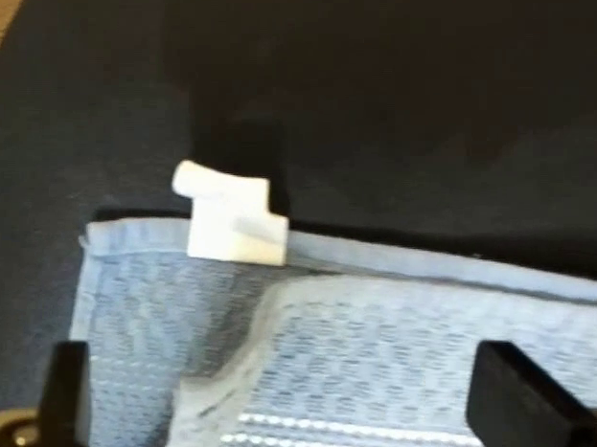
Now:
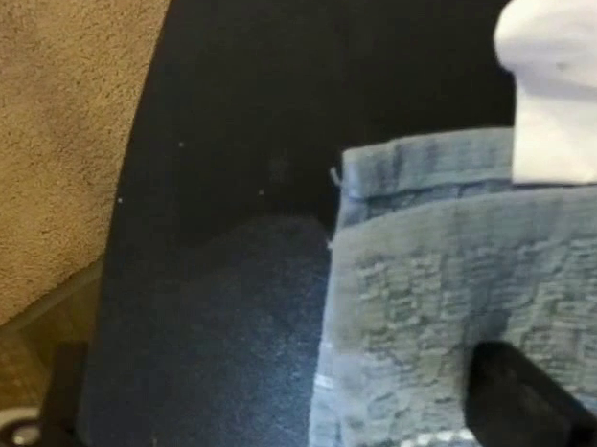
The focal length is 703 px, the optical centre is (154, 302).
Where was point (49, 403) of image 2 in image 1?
on the gripper
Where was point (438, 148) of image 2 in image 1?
[147, 229]
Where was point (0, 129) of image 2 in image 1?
out of view
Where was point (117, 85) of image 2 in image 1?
out of view
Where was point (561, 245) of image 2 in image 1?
[213, 292]
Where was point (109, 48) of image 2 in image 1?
out of view
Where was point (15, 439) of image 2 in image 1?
on the gripper
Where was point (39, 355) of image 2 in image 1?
out of view
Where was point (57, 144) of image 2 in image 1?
out of view
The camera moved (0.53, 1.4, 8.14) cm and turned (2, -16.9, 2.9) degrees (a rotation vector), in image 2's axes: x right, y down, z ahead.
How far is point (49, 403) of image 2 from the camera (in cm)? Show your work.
In image 1: it moves with the camera, so can't triangulate
Depth ≈ 12.8 cm
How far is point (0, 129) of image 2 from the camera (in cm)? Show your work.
In image 1: out of view, so can't triangulate
Depth ≈ 113.5 cm
